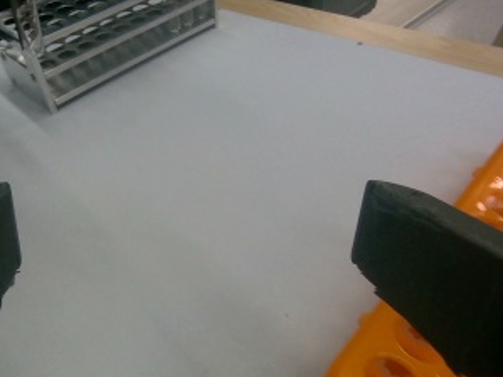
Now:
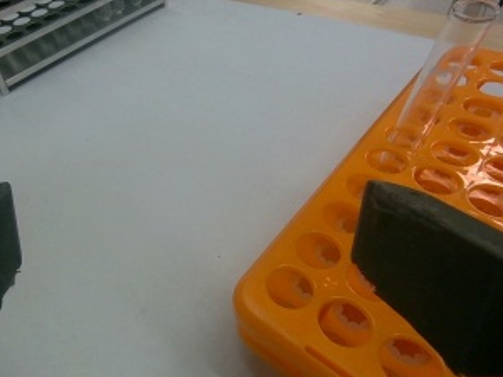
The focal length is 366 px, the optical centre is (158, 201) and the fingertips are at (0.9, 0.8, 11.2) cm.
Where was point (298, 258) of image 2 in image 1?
[399, 347]
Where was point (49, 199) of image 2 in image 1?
[98, 233]
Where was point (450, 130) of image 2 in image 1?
out of view
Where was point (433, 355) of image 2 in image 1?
out of view
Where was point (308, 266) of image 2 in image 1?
[411, 358]
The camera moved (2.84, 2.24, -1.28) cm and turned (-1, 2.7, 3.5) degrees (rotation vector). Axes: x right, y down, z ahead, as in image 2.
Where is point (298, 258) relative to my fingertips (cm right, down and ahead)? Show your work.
In image 1: (399, 347)
Lens distortion: small
Without the rotation = (399, 347) rotated by (1, -2.7, -3.5) degrees = (381, 322)
Shift in x = 381 − 298 = 83 px
Pixels from centre = 381 − 158 = 223 px
Depth = (focal length × move right − pixels from centre × move ahead) / shift = (366 × 2.84 − 223 × (-1.28)) / 83 = (1039.44 − (-285.44)) / 83 = 1324.88 / 83 = 16.0 cm
Right of the camera = (x − centre x) × depth / focal length = (298 − 158) × 16.0 / 366 = 6.1 cm
Down from the camera = (y − centre y) × depth / focal length = (258 − 201) × 16.0 / 366 = 2.5 cm
From the fingertips = (right, down, depth) − fingertips = (6.1, 2.5, 16.0) − (0.9, 0.8, 11.2) = (5.2, 1.7, 4.8) cm
Between the fingers? no
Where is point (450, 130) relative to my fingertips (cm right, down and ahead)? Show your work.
In image 1: out of view, so can't triangulate
Depth by eye ≈ 19.3 cm
Right of the camera = (x − centre x) × depth / focal length = (450 − 158) × 19.3 / 366 = 15.4 cm
Down from the camera = (y − centre y) × depth / focal length = (130 − 201) × 19.3 / 366 = -3.7 cm
From the fingertips = (right, down, depth) − fingertips = (15.4, -3.7, 19.3) − (0.9, 0.8, 11.2) = (14.5, -4.5, 8.1) cm
Between the fingers? no
